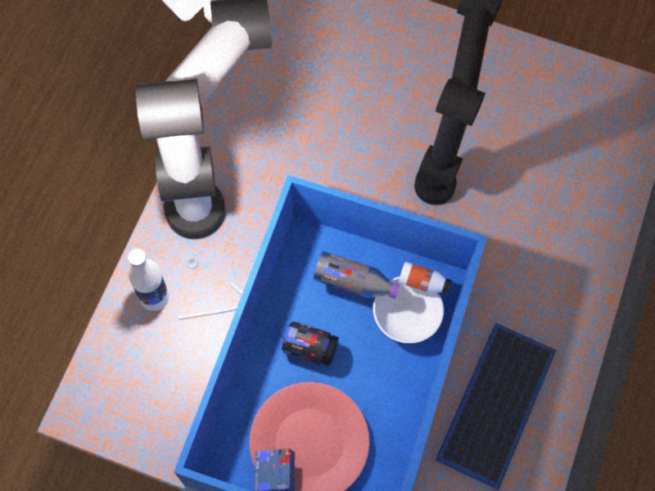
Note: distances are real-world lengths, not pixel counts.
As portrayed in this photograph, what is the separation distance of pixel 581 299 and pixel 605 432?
33.8cm

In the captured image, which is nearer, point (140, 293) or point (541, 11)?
point (140, 293)

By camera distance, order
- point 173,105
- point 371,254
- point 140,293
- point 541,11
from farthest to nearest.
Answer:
1. point 541,11
2. point 371,254
3. point 140,293
4. point 173,105

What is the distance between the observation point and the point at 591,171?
7.212ft

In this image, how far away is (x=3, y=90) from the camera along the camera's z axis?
3081 mm

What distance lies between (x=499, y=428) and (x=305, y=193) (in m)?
0.587

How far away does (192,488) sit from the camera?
1.931 metres

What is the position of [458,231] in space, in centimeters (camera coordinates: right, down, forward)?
(24.9, -2.7, 196.0)

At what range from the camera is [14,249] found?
2900 mm

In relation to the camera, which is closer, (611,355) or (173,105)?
(173,105)

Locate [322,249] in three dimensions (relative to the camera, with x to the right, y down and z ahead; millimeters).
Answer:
(-9, 8, 2121)

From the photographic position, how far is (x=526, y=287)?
6.894ft

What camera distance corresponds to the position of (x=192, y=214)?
2070 mm

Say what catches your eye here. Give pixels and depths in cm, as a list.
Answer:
- bottle [147,281]: 192.9 cm
- jar [309,344]: 198.0 cm

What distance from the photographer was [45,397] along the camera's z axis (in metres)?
2.750

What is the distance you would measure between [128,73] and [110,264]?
614 mm

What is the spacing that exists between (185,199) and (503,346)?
0.687m

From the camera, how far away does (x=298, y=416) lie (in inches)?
78.38
